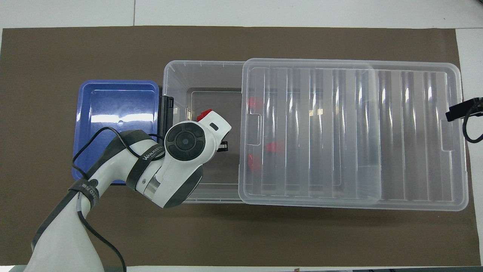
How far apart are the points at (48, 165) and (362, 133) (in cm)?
97.5
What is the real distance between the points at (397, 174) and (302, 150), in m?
0.247
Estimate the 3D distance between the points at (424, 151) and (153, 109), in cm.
79.4
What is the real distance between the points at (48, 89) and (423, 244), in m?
1.330
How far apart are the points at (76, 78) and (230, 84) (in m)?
0.527
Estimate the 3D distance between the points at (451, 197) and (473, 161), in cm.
29.7
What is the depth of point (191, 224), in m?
0.825
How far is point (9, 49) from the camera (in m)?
0.897
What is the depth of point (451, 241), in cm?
81.5
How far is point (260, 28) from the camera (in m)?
0.891
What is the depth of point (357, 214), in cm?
83.1
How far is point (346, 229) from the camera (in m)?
0.819
